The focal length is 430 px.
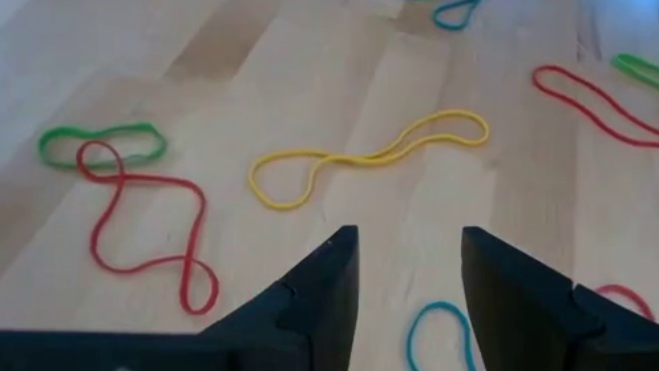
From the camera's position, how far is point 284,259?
0.753ft

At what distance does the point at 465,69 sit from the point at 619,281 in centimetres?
17.0

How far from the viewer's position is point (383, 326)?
21.0 cm

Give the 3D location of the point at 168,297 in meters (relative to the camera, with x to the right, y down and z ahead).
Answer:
(-0.080, 0.055, 0.220)

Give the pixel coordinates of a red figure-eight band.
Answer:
(146,222)

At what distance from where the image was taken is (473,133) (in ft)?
0.899

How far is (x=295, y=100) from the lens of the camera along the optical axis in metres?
0.291

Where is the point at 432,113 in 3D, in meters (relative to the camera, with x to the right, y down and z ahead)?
(0.069, -0.048, 0.284)

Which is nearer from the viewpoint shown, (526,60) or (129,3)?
(526,60)

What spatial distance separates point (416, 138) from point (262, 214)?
0.352ft

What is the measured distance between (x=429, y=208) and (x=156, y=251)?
0.495ft

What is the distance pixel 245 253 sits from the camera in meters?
0.232

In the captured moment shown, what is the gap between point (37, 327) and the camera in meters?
0.213

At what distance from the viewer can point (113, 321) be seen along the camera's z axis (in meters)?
0.214

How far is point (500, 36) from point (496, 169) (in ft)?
0.427

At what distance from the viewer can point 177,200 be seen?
9.85 inches

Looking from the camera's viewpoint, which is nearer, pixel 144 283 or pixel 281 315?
pixel 281 315

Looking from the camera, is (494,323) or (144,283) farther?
(144,283)
